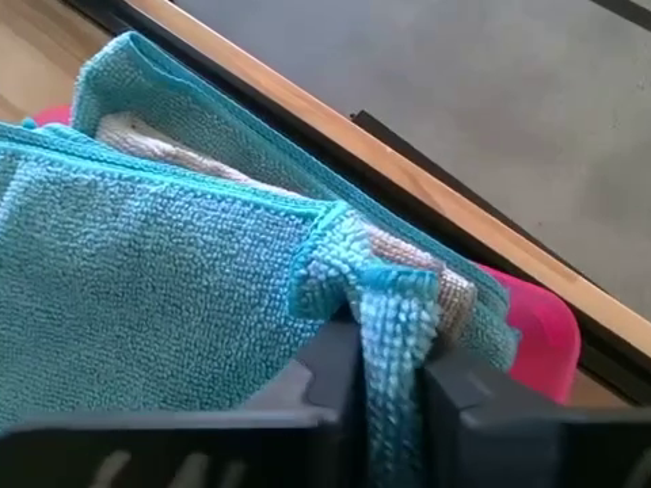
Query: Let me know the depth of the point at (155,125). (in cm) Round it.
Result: Roughly 16 cm
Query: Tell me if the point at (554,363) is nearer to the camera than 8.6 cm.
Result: No
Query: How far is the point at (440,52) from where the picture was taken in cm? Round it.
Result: Roughly 102 cm
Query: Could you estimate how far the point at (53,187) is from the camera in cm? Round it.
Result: Roughly 14 cm
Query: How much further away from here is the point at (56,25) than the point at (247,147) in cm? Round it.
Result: Roughly 13 cm
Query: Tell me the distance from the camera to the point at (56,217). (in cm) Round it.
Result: Roughly 14 cm
